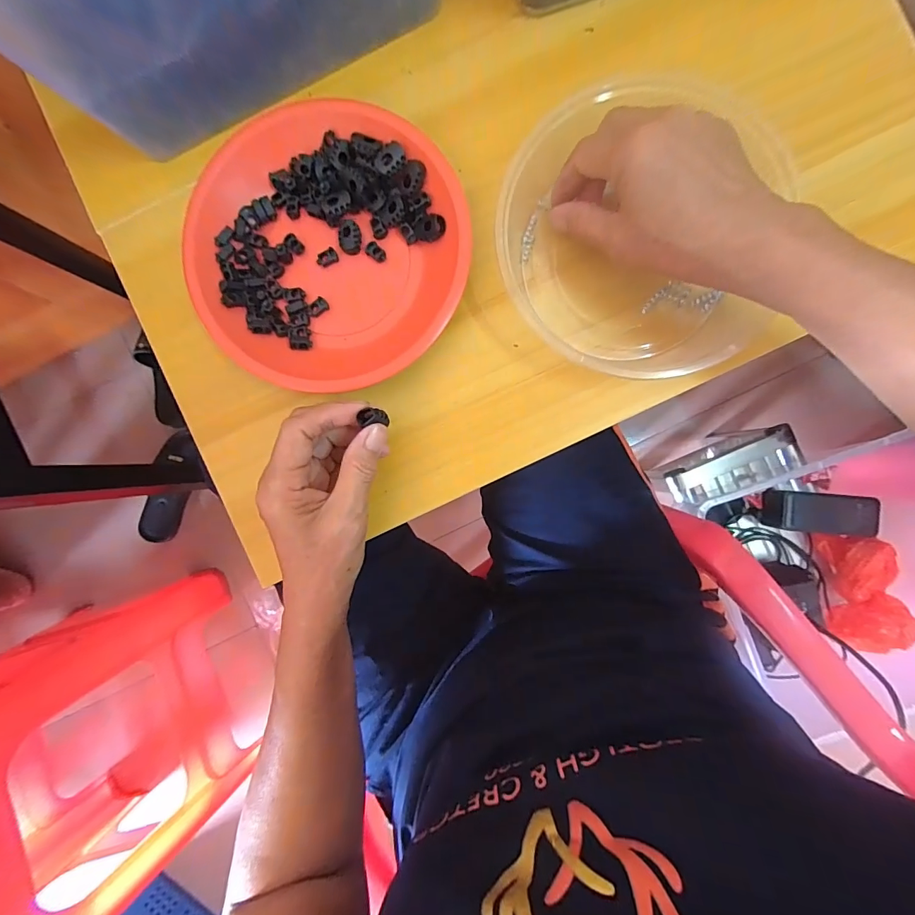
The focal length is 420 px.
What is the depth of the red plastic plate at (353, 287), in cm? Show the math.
Edges: (326, 98), (326, 393)
True span ≈ 20.9 cm
Apparent span = 393 - 98 = 295 px
Distance from the camera = focal length · true span / apparent span = 420 · 20.9 / 295 = 29.8 cm
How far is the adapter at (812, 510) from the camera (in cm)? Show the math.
Edges: (759, 509), (880, 519)
True span ≈ 16.5 cm
Apparent span = √((880 - 759)² + (519 - 509)²) = 121 px
Distance from the camera = focal length · true span / apparent span = 420 · 16.5 / 121 = 57.3 cm
